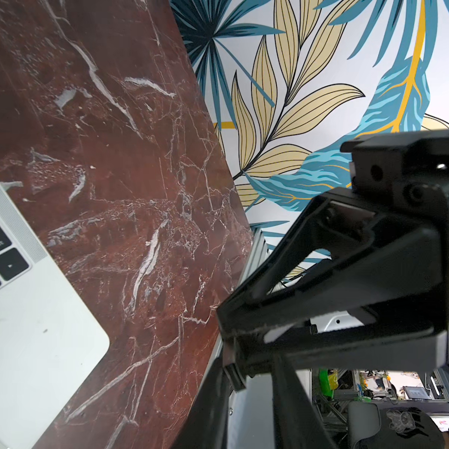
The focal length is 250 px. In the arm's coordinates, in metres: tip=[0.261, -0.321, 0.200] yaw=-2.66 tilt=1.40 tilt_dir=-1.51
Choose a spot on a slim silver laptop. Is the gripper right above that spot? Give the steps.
Slim silver laptop: at (0, 342)
Going straight down, the gripper lands at: (250, 365)
Gap right in the image: about -0.003 m
Gap up in the image: about 0.025 m
Image right, in the arm's axes = (cos(yaw), sin(yaw)) = (cos(-2.66), sin(-2.66)) = (-0.886, -0.463)
Image up, in the arm's axes = (-sin(yaw), cos(yaw)) = (0.463, -0.886)
Move = gap right * image right + gap up * image up = -0.003 * (-0.886, -0.463) + 0.025 * (0.463, -0.886) = (0.014, -0.021) m
New position = tip + move = (0.261, -0.321) + (0.014, -0.021) = (0.275, -0.342) m
Distance to move = sqrt(0.014^2 + (-0.021)^2) = 0.025 m
Lined up (within 0.02 m)? 0.025 >= 0.02, so no
